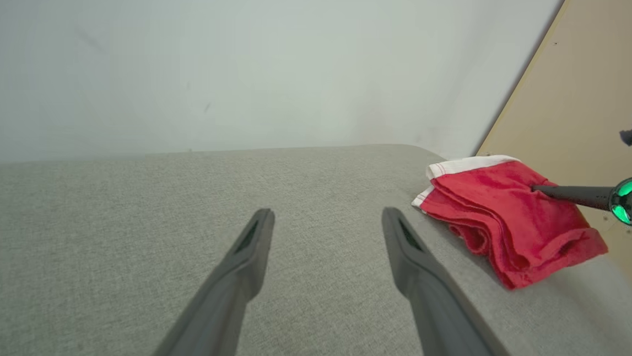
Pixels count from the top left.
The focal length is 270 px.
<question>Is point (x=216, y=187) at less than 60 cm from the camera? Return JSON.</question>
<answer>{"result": true}</answer>
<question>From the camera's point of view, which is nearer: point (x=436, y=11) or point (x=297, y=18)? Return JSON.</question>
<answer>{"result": "point (x=297, y=18)"}</answer>
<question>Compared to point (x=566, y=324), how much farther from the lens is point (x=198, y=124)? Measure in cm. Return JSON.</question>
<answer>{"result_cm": 28.8}</answer>
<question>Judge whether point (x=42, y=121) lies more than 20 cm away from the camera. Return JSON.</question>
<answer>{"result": true}</answer>
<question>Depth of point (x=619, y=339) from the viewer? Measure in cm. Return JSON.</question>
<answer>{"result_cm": 22.1}</answer>
